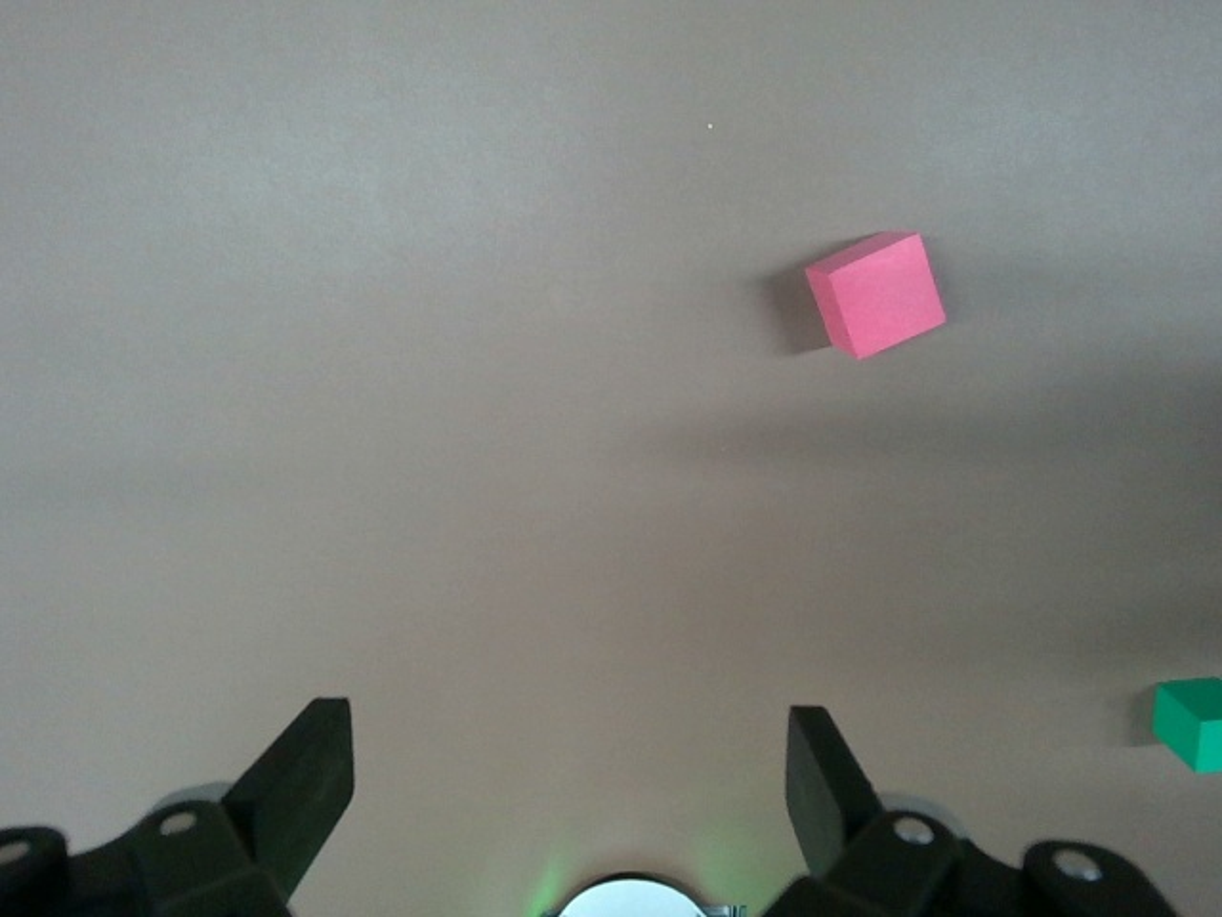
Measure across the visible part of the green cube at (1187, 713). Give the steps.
Actual size ≈ 6.6 cm
Endpoints: (1187, 681), (1187, 765)
Size in pixels = 765 - 681 = 84 px
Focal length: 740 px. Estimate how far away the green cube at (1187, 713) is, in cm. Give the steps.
Depth = focal length · actual size / size in pixels = 740 · 6.6 / 84 = 58.1 cm
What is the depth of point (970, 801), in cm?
65.2
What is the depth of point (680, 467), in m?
0.556
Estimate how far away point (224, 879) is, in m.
0.094
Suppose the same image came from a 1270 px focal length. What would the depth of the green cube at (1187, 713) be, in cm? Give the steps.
Depth = focal length · actual size / size in pixels = 1270 · 6.6 / 84 = 99.8 cm
